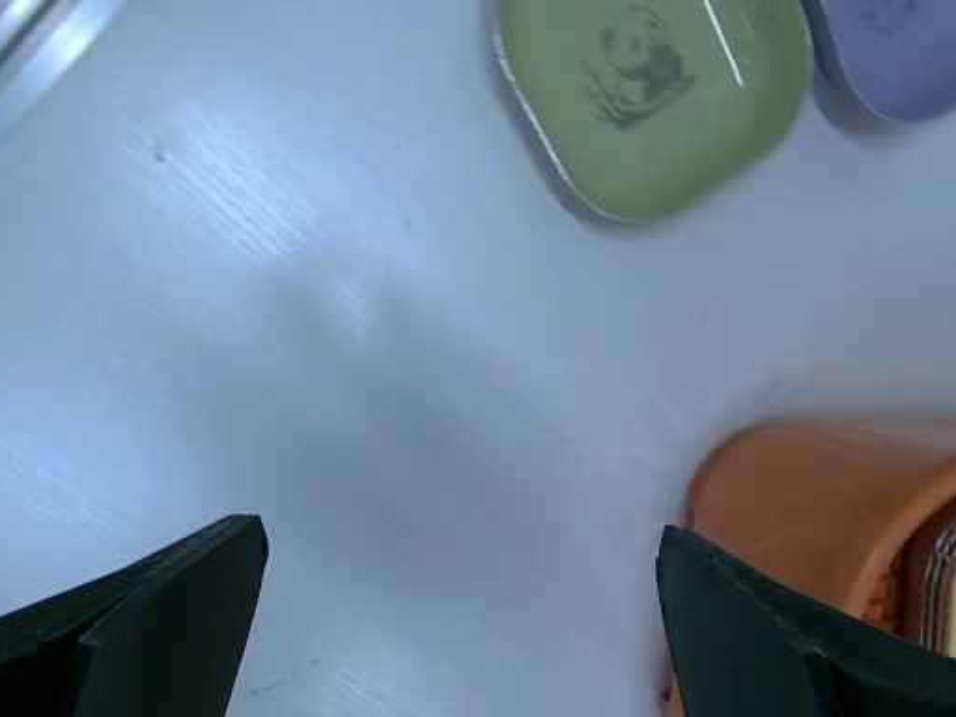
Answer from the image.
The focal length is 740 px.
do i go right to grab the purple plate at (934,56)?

yep

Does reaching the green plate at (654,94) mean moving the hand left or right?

right

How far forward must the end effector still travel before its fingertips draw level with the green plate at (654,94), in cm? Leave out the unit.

29.8

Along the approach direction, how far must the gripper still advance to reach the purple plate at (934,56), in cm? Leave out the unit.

33.9

